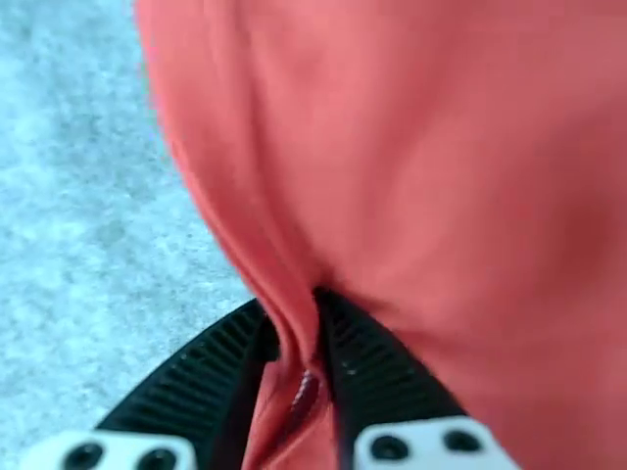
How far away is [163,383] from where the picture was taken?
3.61 inches

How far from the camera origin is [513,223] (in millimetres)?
101

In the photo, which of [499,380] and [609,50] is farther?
[499,380]

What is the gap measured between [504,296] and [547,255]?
0.013 metres

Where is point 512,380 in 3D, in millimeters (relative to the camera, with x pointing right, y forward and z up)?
(54, 114, -39)

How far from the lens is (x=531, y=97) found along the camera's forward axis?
0.301 ft

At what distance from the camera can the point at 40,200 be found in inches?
4.22

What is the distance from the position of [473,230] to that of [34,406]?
5.15 inches

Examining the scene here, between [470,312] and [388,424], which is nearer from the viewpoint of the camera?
[388,424]

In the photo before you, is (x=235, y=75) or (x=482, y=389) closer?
(x=235, y=75)

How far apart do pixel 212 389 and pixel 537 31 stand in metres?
0.096

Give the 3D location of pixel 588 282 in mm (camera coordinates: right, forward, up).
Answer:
(67, 104, -12)

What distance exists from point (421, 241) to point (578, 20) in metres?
0.053

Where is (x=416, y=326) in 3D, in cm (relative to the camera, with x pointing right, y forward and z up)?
(2.9, 11.1, -2.4)

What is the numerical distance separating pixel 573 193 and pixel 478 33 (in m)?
0.041

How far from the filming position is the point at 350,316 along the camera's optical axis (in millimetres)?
109

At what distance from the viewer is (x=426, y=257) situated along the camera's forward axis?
0.105 meters

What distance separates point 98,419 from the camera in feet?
0.429

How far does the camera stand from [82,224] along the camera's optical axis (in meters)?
0.109

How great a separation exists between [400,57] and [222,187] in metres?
0.046

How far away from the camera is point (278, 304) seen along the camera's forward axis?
107mm
